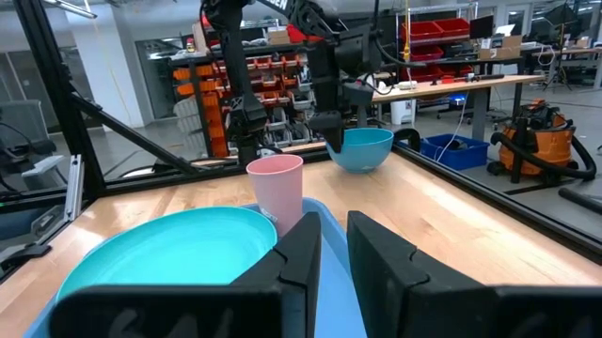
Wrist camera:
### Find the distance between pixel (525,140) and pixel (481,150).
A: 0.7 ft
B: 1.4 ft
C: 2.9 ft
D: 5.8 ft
B

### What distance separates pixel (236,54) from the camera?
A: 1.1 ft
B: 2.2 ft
B

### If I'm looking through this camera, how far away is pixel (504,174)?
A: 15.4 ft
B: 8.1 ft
B

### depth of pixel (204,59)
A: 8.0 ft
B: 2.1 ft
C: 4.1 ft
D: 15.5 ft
A

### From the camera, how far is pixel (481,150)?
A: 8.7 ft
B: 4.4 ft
A

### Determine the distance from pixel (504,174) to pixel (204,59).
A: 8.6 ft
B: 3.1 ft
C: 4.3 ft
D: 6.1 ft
A

